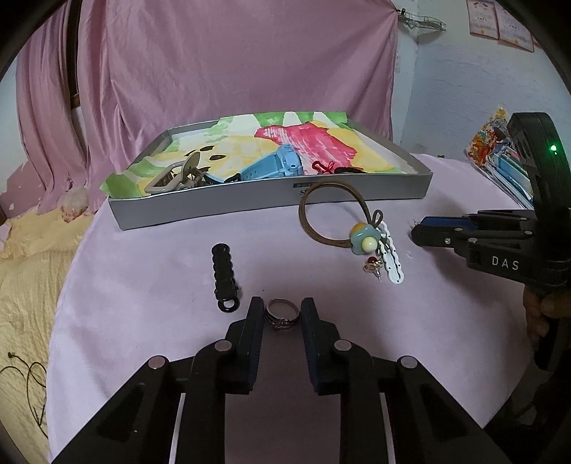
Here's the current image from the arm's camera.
The depth of point 414,282 is 143 mm.
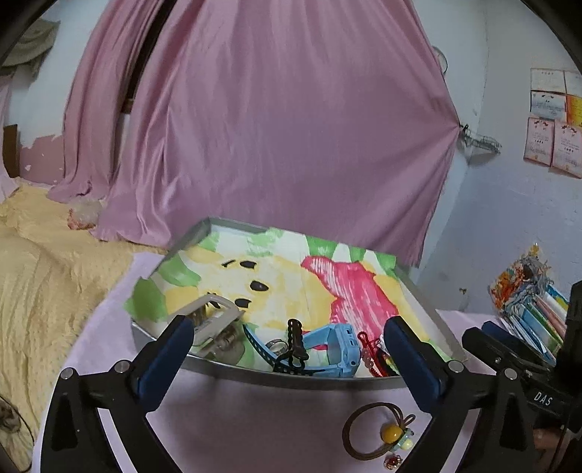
The depth of point 378,222 is 1038 mm.
